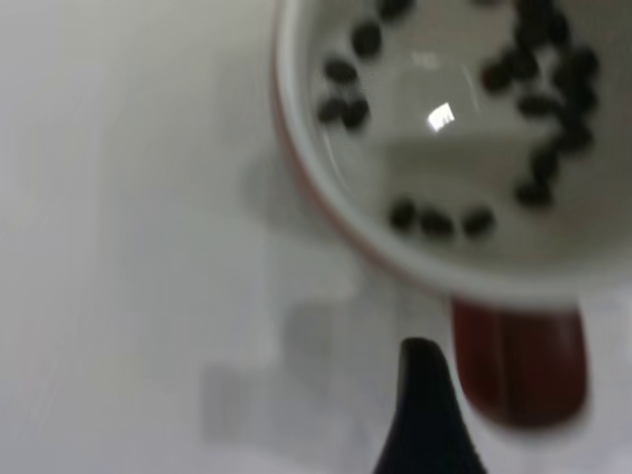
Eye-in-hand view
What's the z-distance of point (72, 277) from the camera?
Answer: Roughly 211 mm from the viewpoint.
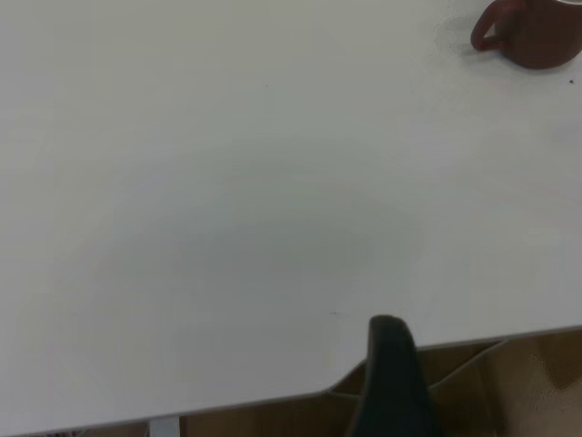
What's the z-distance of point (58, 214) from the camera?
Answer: Roughly 512 mm from the viewpoint.
